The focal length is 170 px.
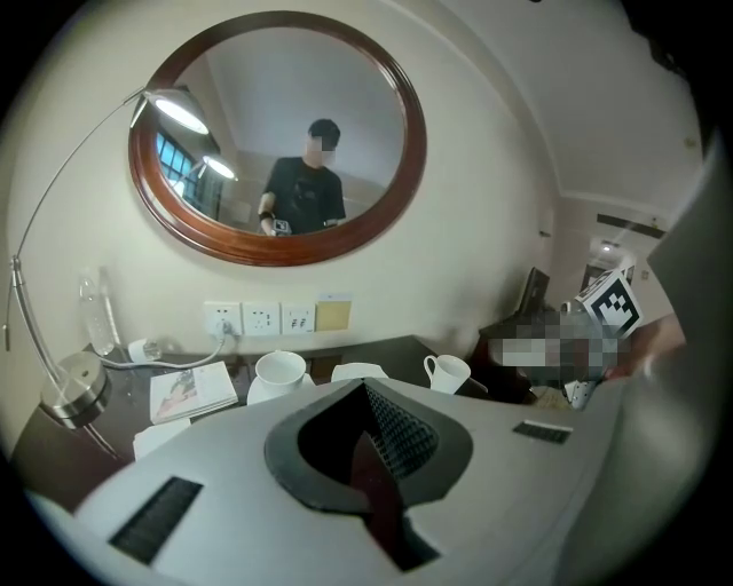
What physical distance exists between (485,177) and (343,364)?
1003 millimetres

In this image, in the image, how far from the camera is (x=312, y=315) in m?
0.460

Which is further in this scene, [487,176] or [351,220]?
[487,176]

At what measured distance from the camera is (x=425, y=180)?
1.644 ft

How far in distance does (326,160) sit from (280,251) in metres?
0.244

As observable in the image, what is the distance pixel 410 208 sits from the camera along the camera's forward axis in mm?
510

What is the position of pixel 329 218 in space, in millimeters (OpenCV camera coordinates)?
(-79, -175, 396)

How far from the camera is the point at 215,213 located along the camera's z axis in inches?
11.08

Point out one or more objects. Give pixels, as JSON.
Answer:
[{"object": "handled cup", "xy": [446, 372]}]

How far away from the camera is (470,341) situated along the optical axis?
40.05 inches

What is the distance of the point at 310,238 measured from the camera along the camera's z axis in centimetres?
38.6

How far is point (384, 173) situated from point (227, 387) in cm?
63.6

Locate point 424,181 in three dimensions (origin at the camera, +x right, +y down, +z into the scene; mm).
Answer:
(206, -362, 500)

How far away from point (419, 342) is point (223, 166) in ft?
2.567

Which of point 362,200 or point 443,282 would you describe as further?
point 443,282

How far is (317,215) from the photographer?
1.258ft

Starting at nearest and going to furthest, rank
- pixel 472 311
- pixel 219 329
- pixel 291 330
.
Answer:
pixel 219 329 < pixel 291 330 < pixel 472 311

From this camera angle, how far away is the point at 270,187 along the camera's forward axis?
0.320 meters
